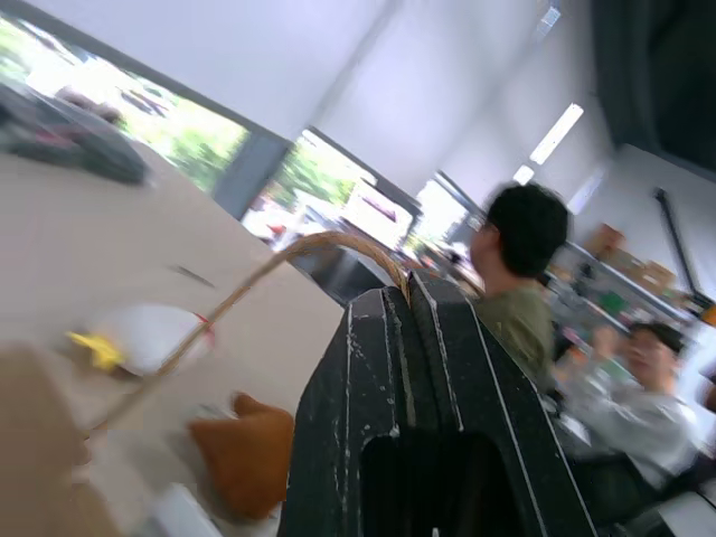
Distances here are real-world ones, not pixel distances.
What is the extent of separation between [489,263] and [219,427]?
0.746 m

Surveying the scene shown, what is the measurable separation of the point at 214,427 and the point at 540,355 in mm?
755

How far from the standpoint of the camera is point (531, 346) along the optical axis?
0.886 meters

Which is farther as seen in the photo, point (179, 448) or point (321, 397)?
point (179, 448)

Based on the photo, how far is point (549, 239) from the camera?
902 mm

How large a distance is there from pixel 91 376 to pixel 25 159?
1.218 ft

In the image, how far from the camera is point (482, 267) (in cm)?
94.8

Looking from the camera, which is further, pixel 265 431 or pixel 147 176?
pixel 147 176

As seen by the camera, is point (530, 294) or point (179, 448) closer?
point (179, 448)

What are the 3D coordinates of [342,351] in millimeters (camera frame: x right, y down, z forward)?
(-2, 12, 68)

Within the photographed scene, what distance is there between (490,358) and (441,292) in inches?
0.70

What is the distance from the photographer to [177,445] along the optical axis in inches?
12.30

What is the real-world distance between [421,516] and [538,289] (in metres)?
0.947

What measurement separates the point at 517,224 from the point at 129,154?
0.715 metres

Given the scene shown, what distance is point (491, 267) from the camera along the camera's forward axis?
0.937 m

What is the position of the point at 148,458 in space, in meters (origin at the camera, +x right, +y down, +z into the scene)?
(-0.137, 0.123, 0.287)

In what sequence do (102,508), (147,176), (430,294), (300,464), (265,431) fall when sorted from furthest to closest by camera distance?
1. (147,176)
2. (265,431)
3. (102,508)
4. (430,294)
5. (300,464)

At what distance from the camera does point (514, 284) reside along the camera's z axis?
3.051 ft

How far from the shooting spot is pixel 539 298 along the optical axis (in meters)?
0.924

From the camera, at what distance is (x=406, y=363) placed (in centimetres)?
6.8

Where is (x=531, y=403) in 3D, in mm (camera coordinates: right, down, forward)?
(24, 18, 61)

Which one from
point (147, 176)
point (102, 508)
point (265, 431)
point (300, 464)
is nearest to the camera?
point (300, 464)

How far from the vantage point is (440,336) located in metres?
0.068
